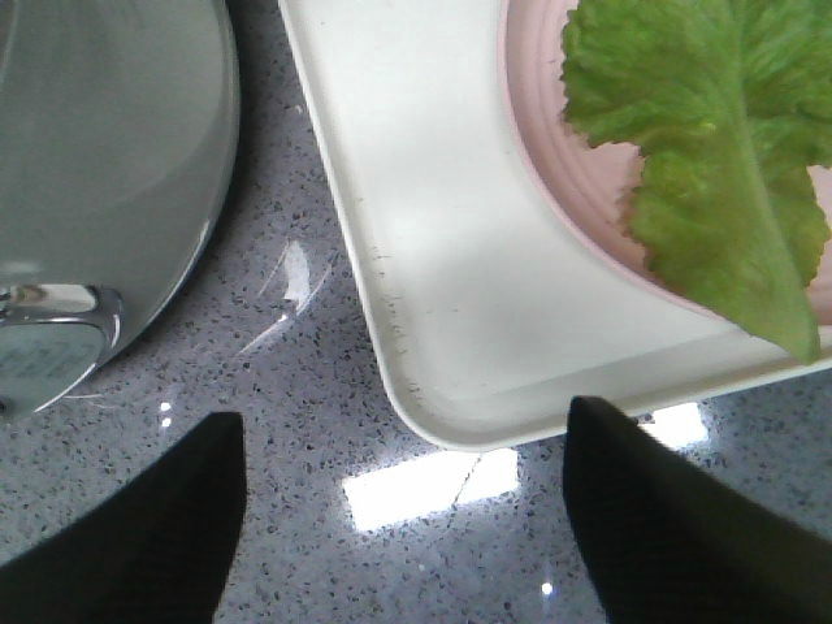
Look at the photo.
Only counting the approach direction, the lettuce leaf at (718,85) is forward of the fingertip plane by 12.5 centimeters.
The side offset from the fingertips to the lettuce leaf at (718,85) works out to 10.8 centimeters right.
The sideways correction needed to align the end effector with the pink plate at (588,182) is 7.3 centimeters right.
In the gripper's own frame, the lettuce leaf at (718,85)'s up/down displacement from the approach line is 5.4 centimeters up.
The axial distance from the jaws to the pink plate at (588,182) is 13.9 centimeters.
